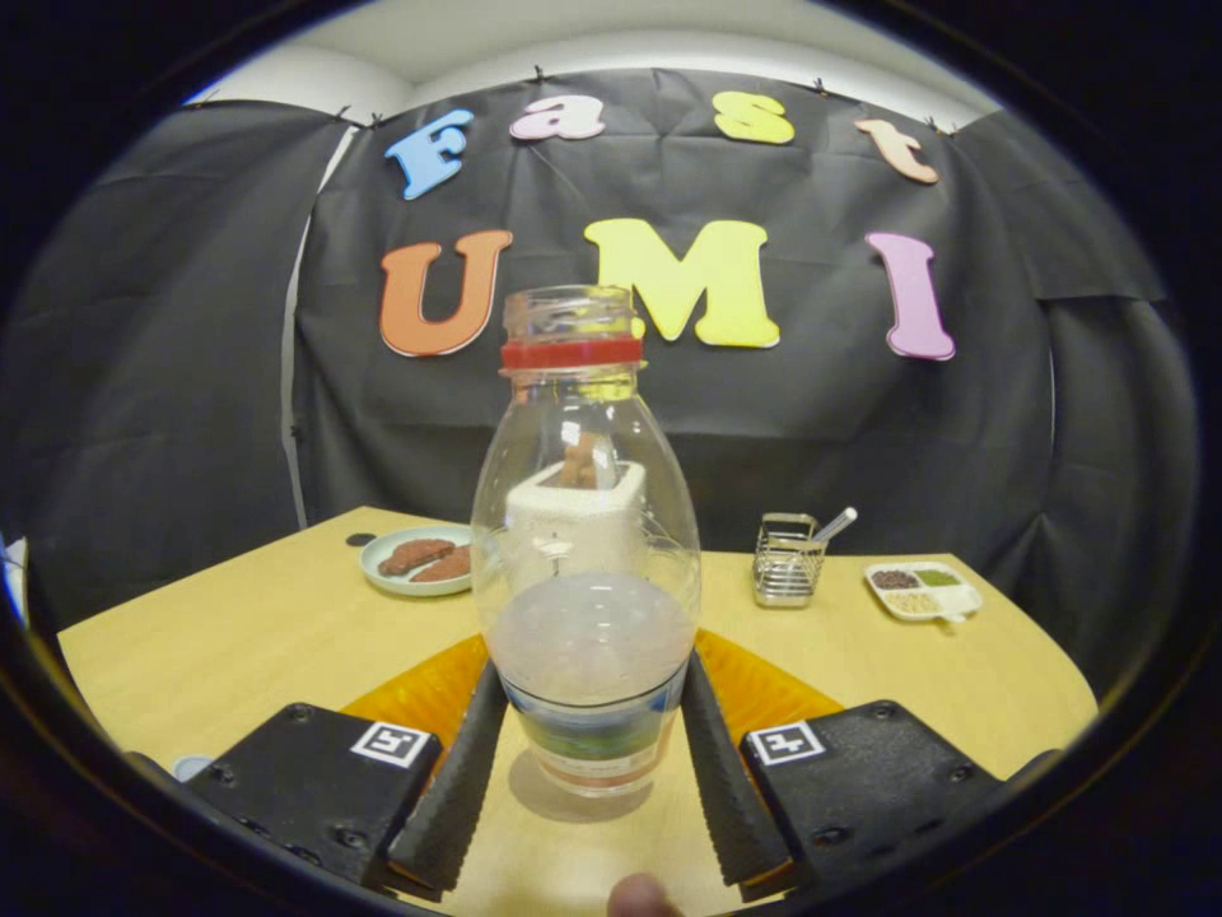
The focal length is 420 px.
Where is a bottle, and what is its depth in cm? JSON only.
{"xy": [587, 587], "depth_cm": 8.9}
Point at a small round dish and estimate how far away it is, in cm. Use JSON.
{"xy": [452, 533], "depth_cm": 62.9}
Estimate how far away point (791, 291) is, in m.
0.604
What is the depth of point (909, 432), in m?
0.573
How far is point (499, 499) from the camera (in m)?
0.092
